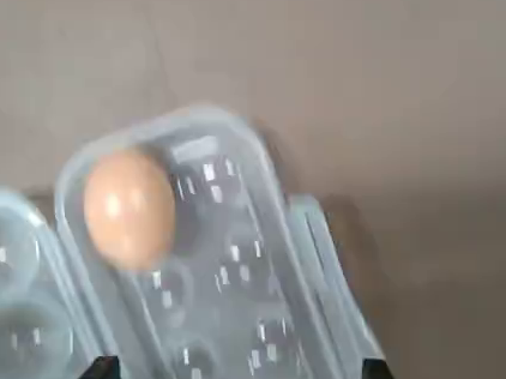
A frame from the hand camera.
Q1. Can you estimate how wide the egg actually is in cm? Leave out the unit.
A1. 4.3

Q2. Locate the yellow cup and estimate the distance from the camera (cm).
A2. Yellow cup not visible.

